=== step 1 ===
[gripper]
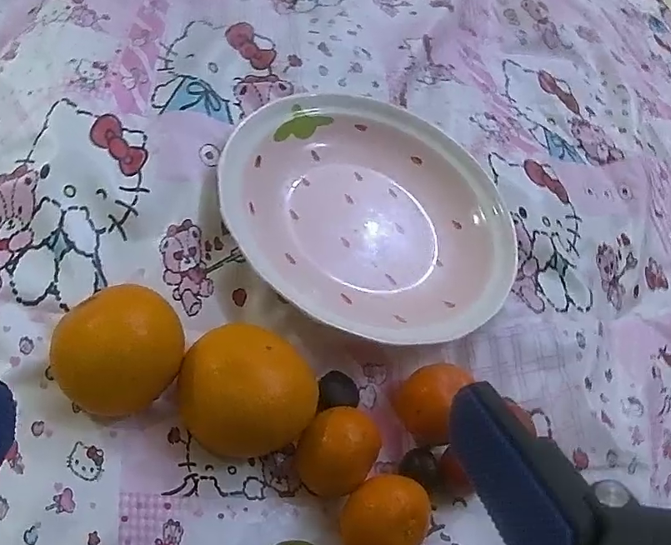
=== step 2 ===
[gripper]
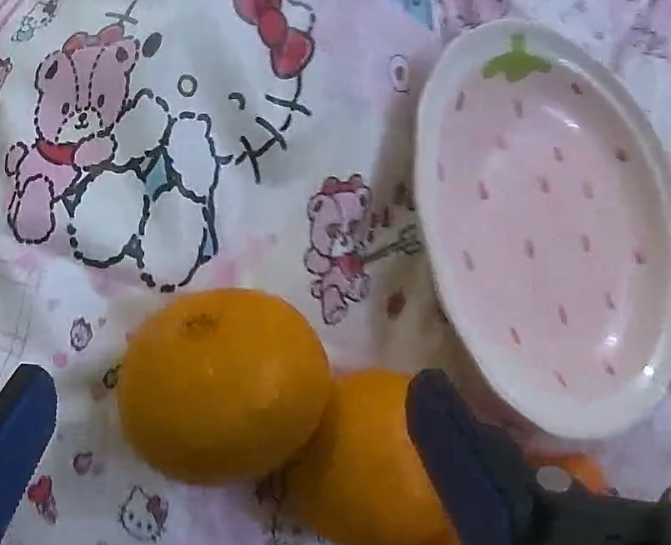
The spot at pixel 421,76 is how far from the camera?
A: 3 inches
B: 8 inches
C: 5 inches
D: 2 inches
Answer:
B
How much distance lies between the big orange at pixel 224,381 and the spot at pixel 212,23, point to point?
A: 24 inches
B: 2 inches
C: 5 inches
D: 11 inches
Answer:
C
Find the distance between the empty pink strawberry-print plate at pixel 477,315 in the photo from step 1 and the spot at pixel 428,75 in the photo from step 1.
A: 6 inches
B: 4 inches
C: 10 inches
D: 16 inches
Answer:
C
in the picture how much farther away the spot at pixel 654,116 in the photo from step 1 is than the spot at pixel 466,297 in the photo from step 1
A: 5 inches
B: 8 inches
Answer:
B
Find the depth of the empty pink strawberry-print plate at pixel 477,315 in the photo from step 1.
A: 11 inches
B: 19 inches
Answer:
A
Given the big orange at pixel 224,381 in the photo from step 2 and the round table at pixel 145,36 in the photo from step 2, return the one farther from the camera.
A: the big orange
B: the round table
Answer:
B
